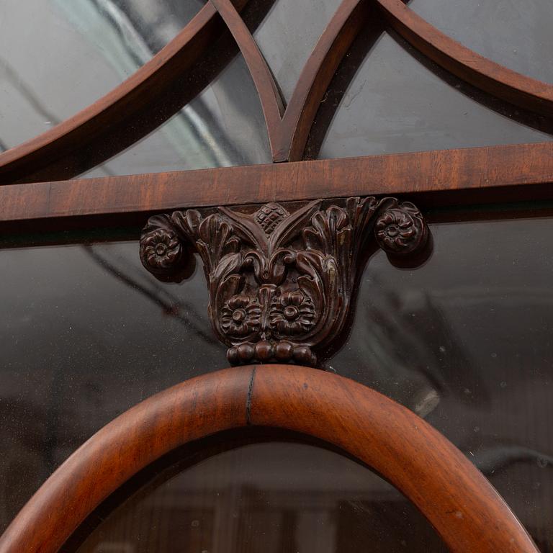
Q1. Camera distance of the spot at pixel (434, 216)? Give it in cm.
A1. Maybe 45.2 cm.

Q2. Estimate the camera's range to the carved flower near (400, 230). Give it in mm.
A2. Depth: 442 mm.

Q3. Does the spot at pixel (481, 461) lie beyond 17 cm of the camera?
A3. yep

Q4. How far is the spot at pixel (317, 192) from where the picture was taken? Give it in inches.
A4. Looks like 17.6 in.

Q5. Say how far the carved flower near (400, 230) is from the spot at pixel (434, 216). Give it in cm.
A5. 1.9 cm

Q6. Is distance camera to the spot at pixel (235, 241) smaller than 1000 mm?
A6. yep

